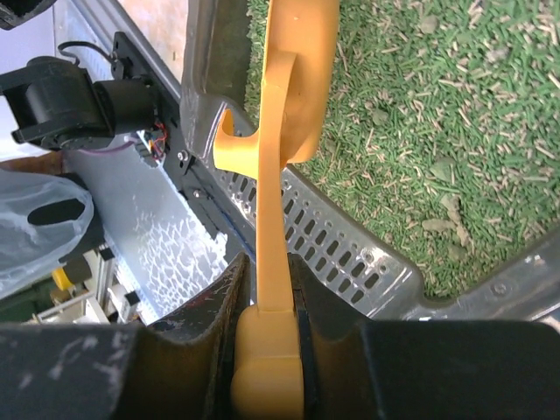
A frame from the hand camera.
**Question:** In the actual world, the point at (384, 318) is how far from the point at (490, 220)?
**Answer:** 0.082 meters

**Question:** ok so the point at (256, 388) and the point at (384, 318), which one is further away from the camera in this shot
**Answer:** the point at (384, 318)

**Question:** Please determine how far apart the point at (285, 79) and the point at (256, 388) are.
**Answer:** 0.113 meters

